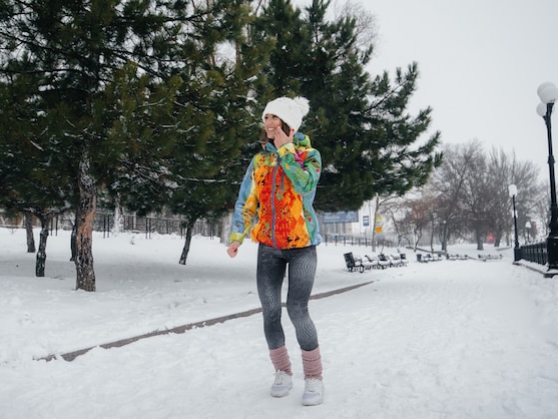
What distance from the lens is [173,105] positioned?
5.81 metres

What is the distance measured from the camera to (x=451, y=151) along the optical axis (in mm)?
47128

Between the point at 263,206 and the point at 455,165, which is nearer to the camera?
the point at 263,206

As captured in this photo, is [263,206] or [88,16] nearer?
[263,206]

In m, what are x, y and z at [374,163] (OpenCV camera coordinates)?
(2.42, -1.16, 9.95)

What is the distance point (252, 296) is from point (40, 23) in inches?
229

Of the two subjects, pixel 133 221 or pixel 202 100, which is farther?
pixel 133 221

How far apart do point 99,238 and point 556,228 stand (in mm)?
17815

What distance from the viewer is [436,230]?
174 feet

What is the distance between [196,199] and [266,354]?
4.40m

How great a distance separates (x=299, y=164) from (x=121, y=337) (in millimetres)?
2965

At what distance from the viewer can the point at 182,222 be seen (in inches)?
439

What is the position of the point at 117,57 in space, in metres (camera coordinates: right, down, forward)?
(-2.91, -2.74, 6.96)

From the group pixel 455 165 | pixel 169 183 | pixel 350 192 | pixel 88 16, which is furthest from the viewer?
pixel 455 165

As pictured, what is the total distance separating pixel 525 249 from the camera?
20033 millimetres

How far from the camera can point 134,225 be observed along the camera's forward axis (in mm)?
26210

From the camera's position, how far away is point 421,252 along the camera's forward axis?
5007 centimetres

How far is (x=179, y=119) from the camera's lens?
5684 mm

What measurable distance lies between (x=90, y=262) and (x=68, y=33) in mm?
3837

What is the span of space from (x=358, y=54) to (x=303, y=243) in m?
9.40

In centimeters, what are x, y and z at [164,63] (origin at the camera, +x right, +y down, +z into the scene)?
(-206, -263, 696)

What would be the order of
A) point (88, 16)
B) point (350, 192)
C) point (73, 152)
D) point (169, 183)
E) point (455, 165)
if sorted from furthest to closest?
point (455, 165) > point (350, 192) > point (169, 183) > point (73, 152) > point (88, 16)

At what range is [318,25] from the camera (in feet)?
34.4
